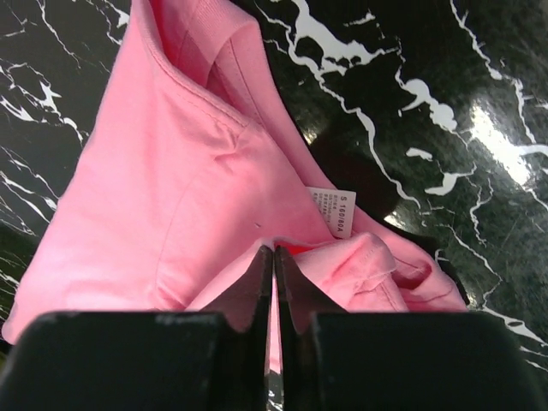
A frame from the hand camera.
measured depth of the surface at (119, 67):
7in.
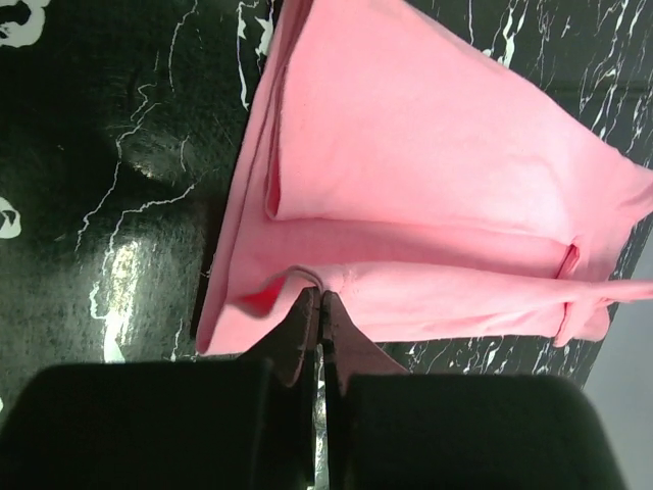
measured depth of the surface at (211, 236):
8in.
